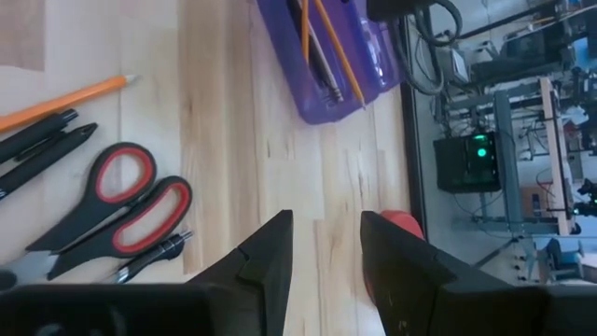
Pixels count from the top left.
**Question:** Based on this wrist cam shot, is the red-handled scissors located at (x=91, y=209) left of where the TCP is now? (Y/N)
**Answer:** Y.

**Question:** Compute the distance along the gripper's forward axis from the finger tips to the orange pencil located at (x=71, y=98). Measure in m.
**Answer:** Approx. 0.11 m.

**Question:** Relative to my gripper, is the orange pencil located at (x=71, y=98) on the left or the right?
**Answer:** Left.

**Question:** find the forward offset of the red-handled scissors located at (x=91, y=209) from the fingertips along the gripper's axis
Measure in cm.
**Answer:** Approx. 8 cm.

